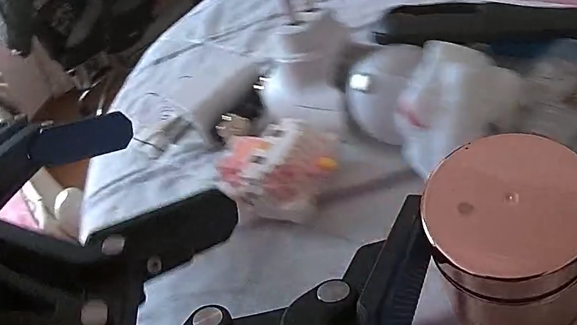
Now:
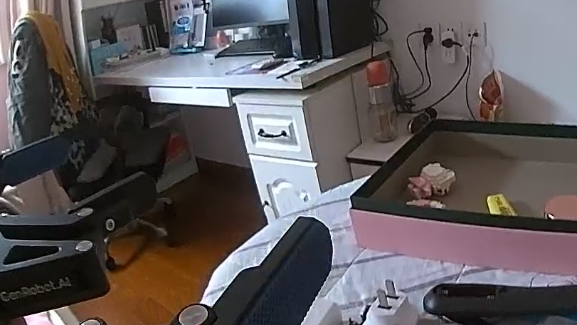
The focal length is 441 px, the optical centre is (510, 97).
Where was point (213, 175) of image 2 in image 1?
hidden
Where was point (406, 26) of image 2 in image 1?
out of view
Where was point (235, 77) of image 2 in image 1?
out of view
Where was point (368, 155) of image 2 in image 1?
out of view
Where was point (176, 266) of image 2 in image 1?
hidden
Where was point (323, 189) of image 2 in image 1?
out of view
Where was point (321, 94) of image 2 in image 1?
out of view
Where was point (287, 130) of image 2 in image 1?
out of view
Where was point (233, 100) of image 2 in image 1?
out of view
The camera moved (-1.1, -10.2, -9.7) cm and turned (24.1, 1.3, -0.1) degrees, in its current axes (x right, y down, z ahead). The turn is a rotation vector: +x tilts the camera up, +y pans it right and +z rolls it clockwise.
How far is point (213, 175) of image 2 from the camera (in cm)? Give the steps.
Same point in image 1: hidden, so can't triangulate
Depth: about 203.0 cm
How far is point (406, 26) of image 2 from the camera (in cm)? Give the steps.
Same point in image 1: out of view, so can't triangulate
Depth: about 156.8 cm
